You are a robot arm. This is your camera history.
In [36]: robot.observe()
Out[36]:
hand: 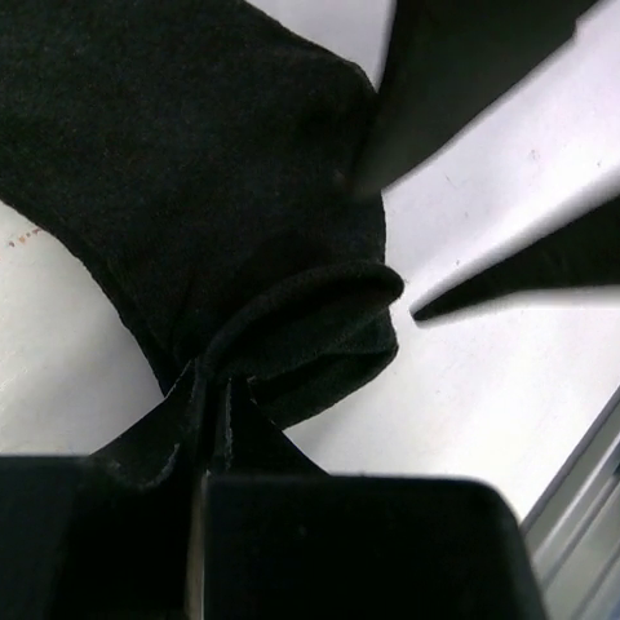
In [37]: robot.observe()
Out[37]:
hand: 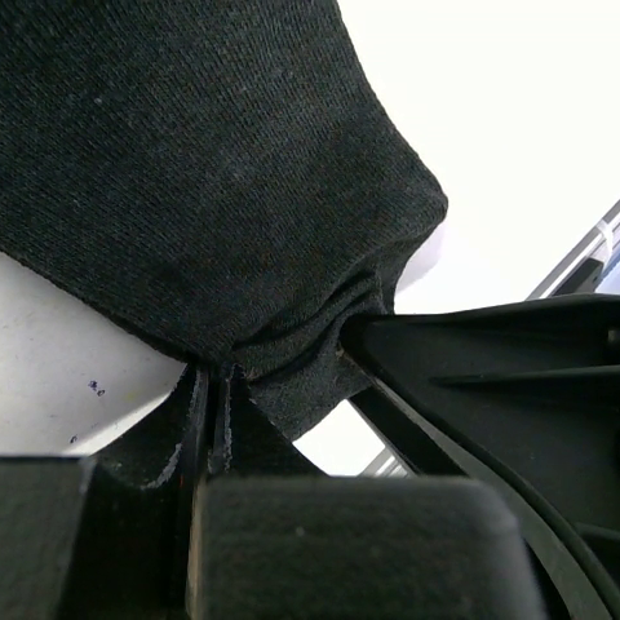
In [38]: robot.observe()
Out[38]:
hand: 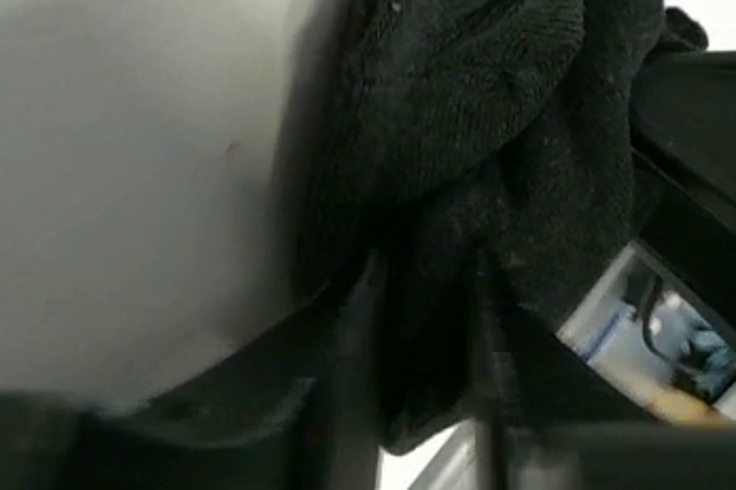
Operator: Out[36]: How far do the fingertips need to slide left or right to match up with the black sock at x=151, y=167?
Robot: 20 mm left.
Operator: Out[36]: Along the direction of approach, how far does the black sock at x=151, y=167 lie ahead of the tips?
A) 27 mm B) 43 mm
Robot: B
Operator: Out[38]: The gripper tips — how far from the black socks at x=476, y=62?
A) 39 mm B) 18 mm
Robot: A
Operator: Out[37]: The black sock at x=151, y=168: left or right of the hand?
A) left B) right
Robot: A
